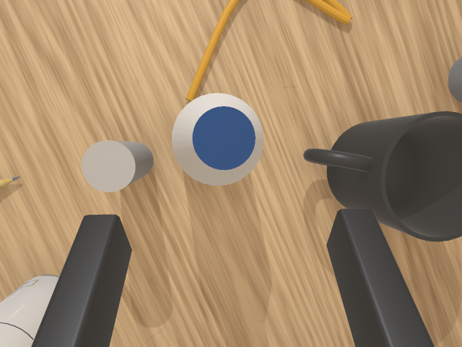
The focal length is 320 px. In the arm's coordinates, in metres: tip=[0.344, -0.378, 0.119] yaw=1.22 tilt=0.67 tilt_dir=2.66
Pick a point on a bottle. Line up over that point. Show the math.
Bottle: at (217, 139)
Where the gripper would land if it went straight down: (209, 182)
Offset right in the image ≈ -0.001 m
Offset up in the image ≈ 0.035 m
Image right, in the arm's axes = (cos(yaw), sin(yaw)) = (cos(1.22), sin(1.22)) = (0.344, 0.939)
Image up, in the arm's axes = (-sin(yaw), cos(yaw)) = (-0.939, 0.344)
Move = offset right × image right + offset up × image up = -0.001 × (0.344, 0.939) + 0.035 × (-0.939, 0.344) = (-0.033, 0.011) m
New position = tip + move = (0.344, -0.378) + (-0.033, 0.011) = (0.311, -0.367) m
Distance to move = √((-0.033)² + 0.011²) = 0.035 m
Lined up before the move (within 0.02 m)? 0.035 ≥ 0.02, so no
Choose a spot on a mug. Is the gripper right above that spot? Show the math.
Mug: at (408, 174)
Where the gripper would land if it went straight down: (209, 182)
Offset right in the image ≈ 0.178 m
Offset up in the image ≈ 0.001 m
Image right, in the arm's axes = (cos(yaw), sin(yaw)) = (cos(1.22), sin(1.22)) = (0.344, 0.939)
Image up, in the arm's axes = (-sin(yaw), cos(yaw)) = (-0.939, 0.344)
Move = offset right × image right + offset up × image up = 0.178 × (0.344, 0.939) + 0.001 × (-0.939, 0.344) = (0.060, 0.167) m
New position = tip + move = (0.344, -0.378) + (0.060, 0.167) = (0.404, -0.211) m
Distance to move = √(0.060² + 0.167²) = 0.177 m
Lined up (within 0.02 m)? 0.177 ≥ 0.02, so no
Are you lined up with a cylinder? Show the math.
Cylinder: at (115, 164)
Where the gripper would land if it went straight down: (209, 182)
Offset right in the image ≈ -0.056 m
Offset up in the image ≈ 0.022 m
Image right, in the arm's axes = (cos(yaw), sin(yaw)) = (cos(1.22), sin(1.22)) = (0.344, 0.939)
Image up, in the arm's axes = (-sin(yaw), cos(yaw)) = (-0.939, 0.344)
Move = offset right × image right + offset up × image up = -0.056 × (0.344, 0.939) + 0.022 × (-0.939, 0.344) = (-0.040, -0.045) m
New position = tip + move = (0.344, -0.378) + (-0.040, -0.045) = (0.304, -0.423) m
Distance to move = √((-0.040)² + (-0.045)²) = 0.060 m
Lined up (within 0.02 m)? 0.060 ≥ 0.02, so no
